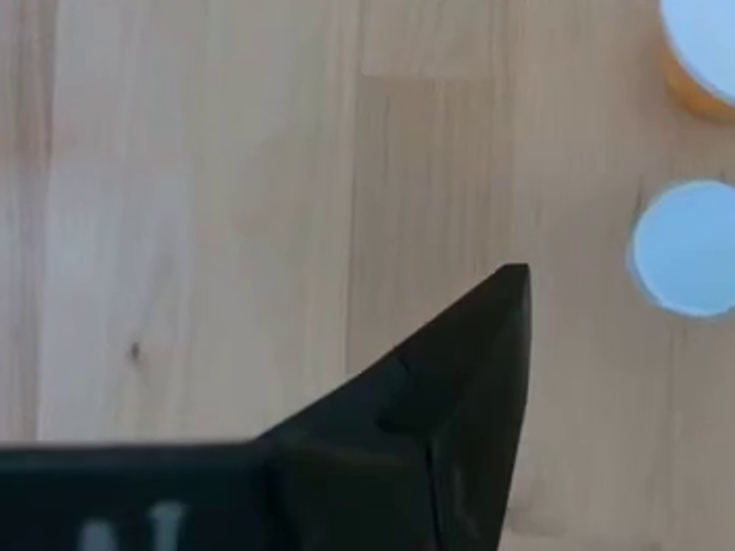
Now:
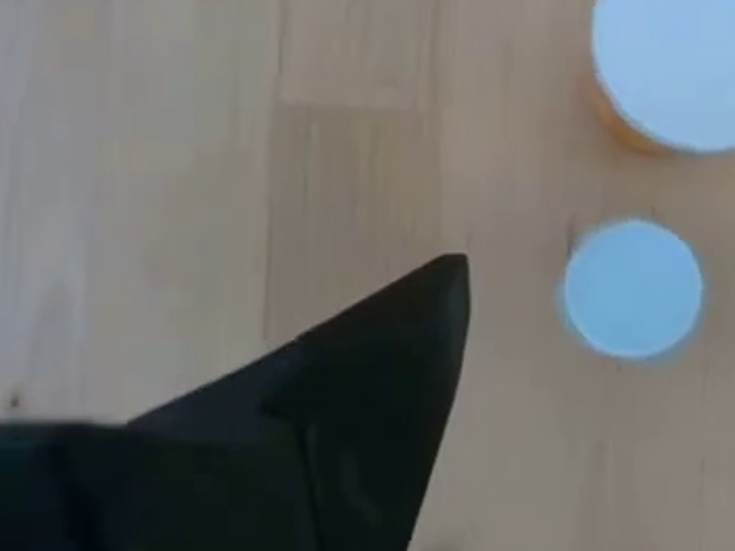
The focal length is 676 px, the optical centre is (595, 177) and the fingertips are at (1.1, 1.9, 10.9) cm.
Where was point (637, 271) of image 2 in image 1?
[706, 230]
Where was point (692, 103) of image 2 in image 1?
out of view
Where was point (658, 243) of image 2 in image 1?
[727, 202]
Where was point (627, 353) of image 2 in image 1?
[696, 312]
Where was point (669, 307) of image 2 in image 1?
out of view
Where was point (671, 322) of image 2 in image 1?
out of view
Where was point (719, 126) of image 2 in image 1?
out of view
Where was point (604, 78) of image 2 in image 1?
[673, 41]
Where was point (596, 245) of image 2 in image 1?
[664, 205]
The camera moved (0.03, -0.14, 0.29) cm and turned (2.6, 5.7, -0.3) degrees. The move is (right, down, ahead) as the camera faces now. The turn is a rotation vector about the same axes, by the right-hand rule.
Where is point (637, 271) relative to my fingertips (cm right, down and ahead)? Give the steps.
In image 1: (706, 230)
Lens distortion: small
With the camera's turn undone = (706, 230) rotated by (-2.6, -5.7, 0.3) degrees = (638, 261)
Disparity in y = 261 - 271 = -10 px
Pixels from centre = 261 - 177 = 84 px
Depth = (focal length * move down - pixels from centre * move ahead) / disparity = (676 * (-0.14) - 84 * 0.29) / (-10) = (-94.64 - 24.36) / (-10) = -119 / (-10) = 11.9 cm
Right of the camera = (x - centre x) * depth / focal length = (637 - 595) * 11.9 / 676 = 0.7 cm
Down from the camera = (y - centre y) * depth / focal length = (271 - 177) * 11.9 / 676 = 1.7 cm
From the fingertips = (right, down, depth) - fingertips = (0.7, 1.7, 11.9) - (1.1, 1.9, 10.9) = (-0.4, -0.2, 1.0) cm
Would the fingertips close on that exact spot? maybe
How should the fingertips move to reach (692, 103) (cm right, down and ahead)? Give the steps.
In image 1: out of view, so can't triangulate
Depth: about 12.5 cm
Right of the camera = (x - centre x) * depth / focal length = (692 - 595) * 12.5 / 676 = 1.8 cm
Down from the camera = (y - centre y) * depth / focal length = (103 - 177) * 12.5 / 676 = -1.4 cm
From the fingertips = (right, down, depth) - fingertips = (1.8, -1.4, 12.5) - (1.1, 1.9, 10.9) = (0.7, -3.3, 1.6) cm
Would the fingertips close on that exact spot? no
